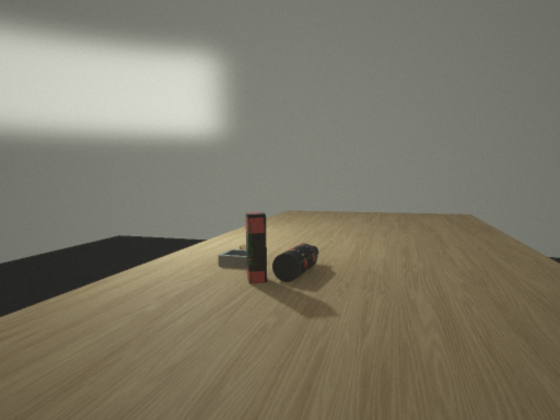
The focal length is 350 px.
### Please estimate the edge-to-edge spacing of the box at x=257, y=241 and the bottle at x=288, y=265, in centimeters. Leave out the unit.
1.3

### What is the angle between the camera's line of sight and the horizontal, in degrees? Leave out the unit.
6

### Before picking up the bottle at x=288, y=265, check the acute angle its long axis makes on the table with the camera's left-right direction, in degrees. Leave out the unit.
65

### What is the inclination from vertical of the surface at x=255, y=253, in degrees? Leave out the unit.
0

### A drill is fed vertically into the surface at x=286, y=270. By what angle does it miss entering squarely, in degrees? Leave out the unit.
90

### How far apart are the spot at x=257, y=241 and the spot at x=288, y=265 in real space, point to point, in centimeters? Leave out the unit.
7.8

